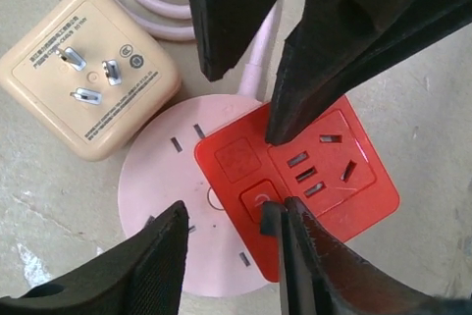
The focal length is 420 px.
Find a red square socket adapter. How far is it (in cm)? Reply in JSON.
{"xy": [324, 168], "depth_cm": 15.3}
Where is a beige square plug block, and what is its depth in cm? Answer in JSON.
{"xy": [89, 74], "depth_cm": 17.0}
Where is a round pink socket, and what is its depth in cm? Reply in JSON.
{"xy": [162, 177], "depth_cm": 20.3}
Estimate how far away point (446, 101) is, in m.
0.253
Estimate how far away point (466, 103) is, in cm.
25.4
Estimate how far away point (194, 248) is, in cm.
20.6
